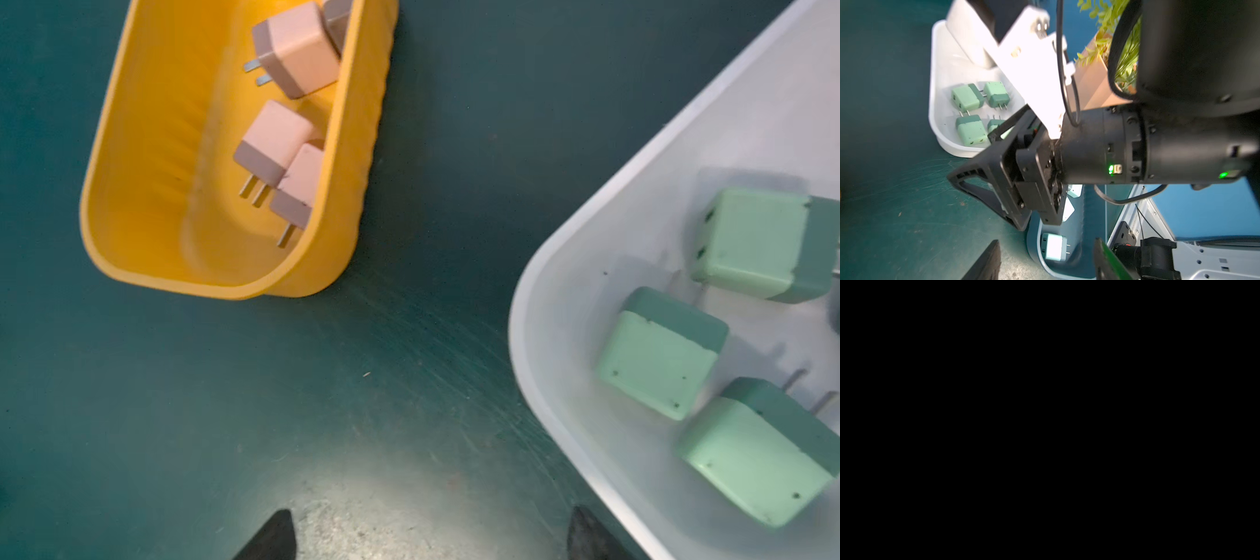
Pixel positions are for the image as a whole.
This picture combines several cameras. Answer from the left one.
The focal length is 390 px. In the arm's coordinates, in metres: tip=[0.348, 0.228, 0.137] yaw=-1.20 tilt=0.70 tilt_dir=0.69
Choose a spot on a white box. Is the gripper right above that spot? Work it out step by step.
White box: at (529, 352)
Where the gripper would land: (490, 465)
Offset right in the image ≈ 0.023 m
Offset up in the image ≈ 0.051 m
Image right, in the arm's axes = (cos(yaw), sin(yaw)) = (cos(-1.20), sin(-1.20)) = (0.362, -0.932)
Image up, in the arm's axes = (-sin(yaw), cos(yaw)) = (0.932, 0.362)
Move = offset right × image right + offset up × image up = 0.023 × (0.362, -0.932) + 0.051 × (0.932, 0.362) = (0.056, -0.003) m
New position = tip + move = (0.348, 0.228) + (0.056, -0.003) = (0.404, 0.225) m
Distance to move = √(0.056² + (-0.003)²) = 0.056 m
Lined up (within 0.02 m)? 0.056 ≥ 0.02, so no
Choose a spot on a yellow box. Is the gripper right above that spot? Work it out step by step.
Yellow box: at (108, 230)
Where the gripper would land: (490, 465)
Offset right in the image ≈ -0.223 m
Offset up in the image ≈ 0.127 m
Image right, in the arm's axes = (cos(yaw), sin(yaw)) = (cos(-1.20), sin(-1.20)) = (0.362, -0.932)
Image up, in the arm's axes = (-sin(yaw), cos(yaw)) = (0.932, 0.362)
Move = offset right × image right + offset up × image up = -0.223 × (0.362, -0.932) + 0.127 × (0.932, 0.362) = (0.038, 0.254) m
New position = tip + move = (0.348, 0.228) + (0.038, 0.254) = (0.386, 0.482) m
Distance to move = √(0.038² + 0.254²) = 0.257 m
Lined up (within 0.02 m)? 0.257 ≥ 0.02, so no
